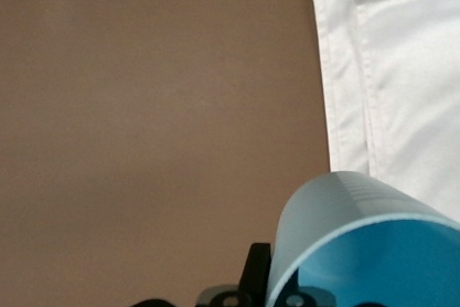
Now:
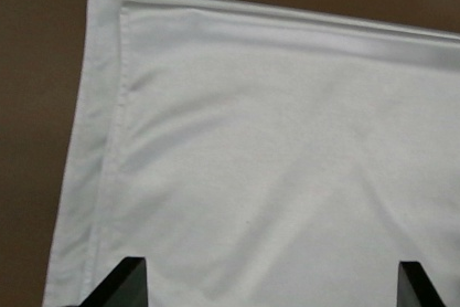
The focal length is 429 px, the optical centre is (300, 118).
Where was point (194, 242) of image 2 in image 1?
out of view
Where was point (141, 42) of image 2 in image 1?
[377, 37]
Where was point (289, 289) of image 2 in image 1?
out of view
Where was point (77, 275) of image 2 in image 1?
hidden
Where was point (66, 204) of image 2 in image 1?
hidden
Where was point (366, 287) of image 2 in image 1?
out of view
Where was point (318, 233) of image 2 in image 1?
out of view
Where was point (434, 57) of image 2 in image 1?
out of view
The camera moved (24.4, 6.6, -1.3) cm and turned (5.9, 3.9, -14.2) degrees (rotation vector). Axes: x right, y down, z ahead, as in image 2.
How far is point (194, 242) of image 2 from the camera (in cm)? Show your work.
Match in image 1: out of view, so can't triangulate
Depth ≈ 47.6 cm
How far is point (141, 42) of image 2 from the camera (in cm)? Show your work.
Match in image 1: (377, 37)
Lens distortion: small
With the camera's turn undone = (377, 37) rotated by (-5.9, -3.9, 14.2) degrees = (358, 99)
Parallax in x = 358 - 141 = 217 px
Pixels from centre = 358 - 300 = 58 px
Depth = (focal length · move right - pixels from centre · move ahead) / parallax = (429 · 24.4 - 58 · (-1.3)) / 217 = (10467.6 - (-75.4)) / 217 = 10543 / 217 = 48.6 cm
